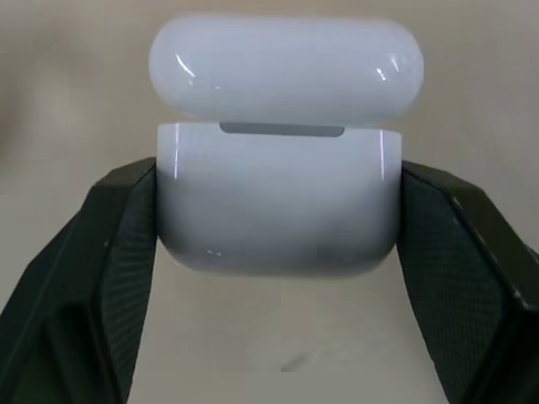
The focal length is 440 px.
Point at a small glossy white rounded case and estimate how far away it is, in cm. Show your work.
Pixel: (283, 186)
Endpoints: (282, 272), (287, 18)
Size in the image = √((287 - 282)² + (272 - 18)²) = 254 px
True size ≈ 4.8 cm
Distance from the camera = focal length × true size / size in the image = 440 × 4.8 / 254 = 8.3 cm
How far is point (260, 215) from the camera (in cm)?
8.2
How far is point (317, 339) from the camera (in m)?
0.095
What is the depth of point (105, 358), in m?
0.063
